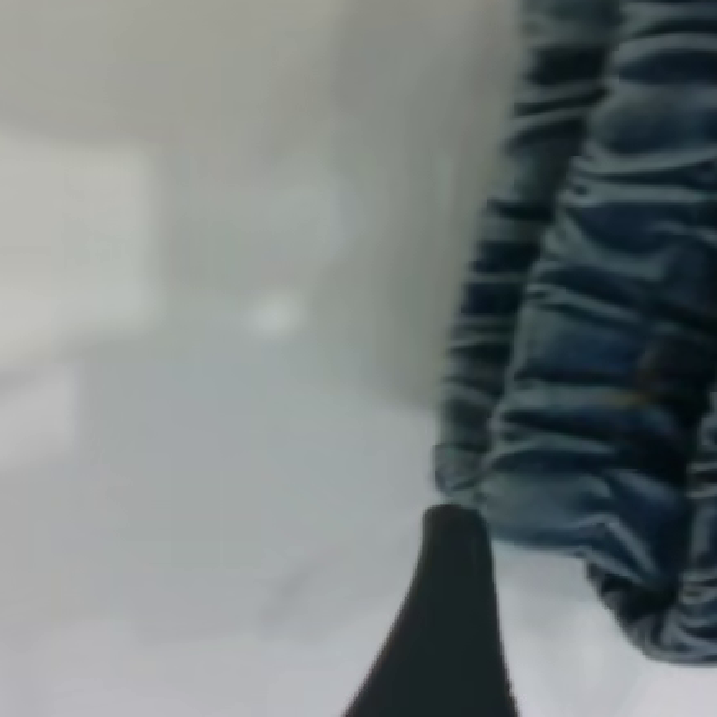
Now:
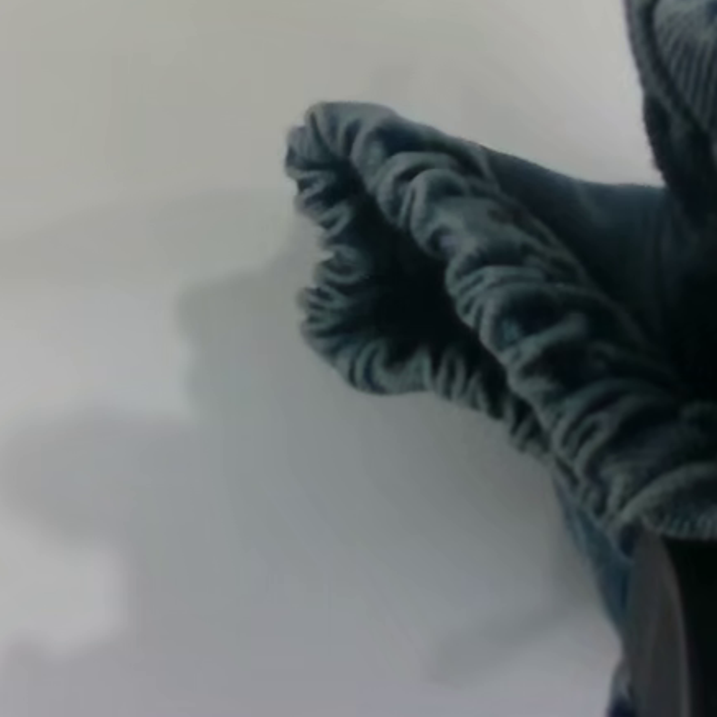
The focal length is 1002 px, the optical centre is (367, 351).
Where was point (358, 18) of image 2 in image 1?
out of view
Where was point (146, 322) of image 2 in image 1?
out of view
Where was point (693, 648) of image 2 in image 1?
on the gripper
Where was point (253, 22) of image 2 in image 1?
out of view
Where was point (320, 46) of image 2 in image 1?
out of view
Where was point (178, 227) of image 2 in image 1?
out of view
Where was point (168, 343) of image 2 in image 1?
out of view
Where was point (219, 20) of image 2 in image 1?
out of view
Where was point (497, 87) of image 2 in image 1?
out of view
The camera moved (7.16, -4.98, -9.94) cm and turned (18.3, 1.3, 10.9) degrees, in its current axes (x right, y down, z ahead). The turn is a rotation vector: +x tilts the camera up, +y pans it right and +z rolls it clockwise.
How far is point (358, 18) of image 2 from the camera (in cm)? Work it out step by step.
In image 1: out of view, so can't triangulate
Depth by eye: about 39.3 cm
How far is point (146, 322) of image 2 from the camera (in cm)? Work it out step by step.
In image 1: out of view, so can't triangulate
Depth by eye: about 36.9 cm
